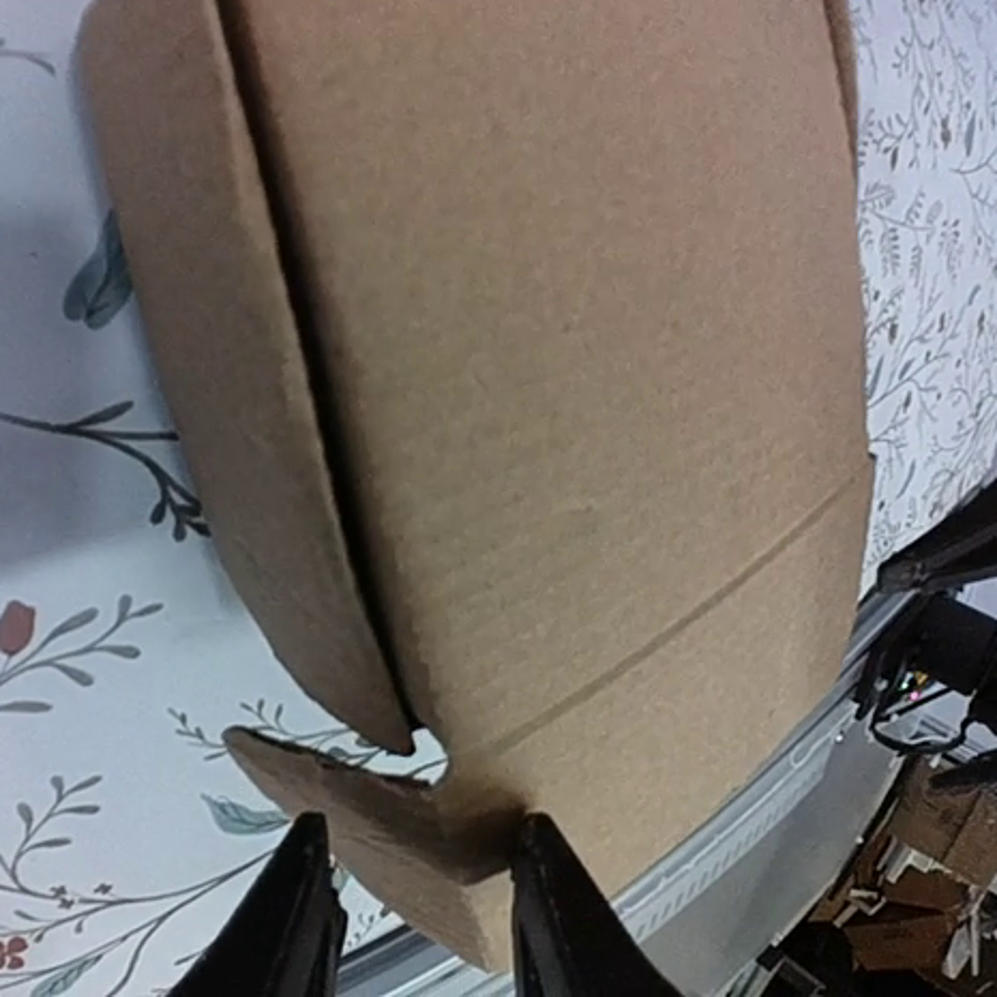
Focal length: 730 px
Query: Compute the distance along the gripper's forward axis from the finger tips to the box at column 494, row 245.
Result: 1.0 centimetres.
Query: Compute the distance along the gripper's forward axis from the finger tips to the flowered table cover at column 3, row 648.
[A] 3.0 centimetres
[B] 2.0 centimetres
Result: [A]
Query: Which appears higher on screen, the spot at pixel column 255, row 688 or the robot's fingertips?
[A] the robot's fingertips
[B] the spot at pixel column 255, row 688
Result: [B]
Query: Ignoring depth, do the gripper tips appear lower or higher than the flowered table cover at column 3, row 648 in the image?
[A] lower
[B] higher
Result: [A]
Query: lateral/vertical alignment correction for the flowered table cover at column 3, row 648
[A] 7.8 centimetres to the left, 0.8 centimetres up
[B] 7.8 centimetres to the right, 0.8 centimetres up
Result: [A]
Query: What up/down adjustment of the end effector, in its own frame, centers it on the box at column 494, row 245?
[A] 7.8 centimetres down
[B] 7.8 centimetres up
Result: [B]
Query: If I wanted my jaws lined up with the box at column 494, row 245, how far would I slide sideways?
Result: 0.7 centimetres to the right.
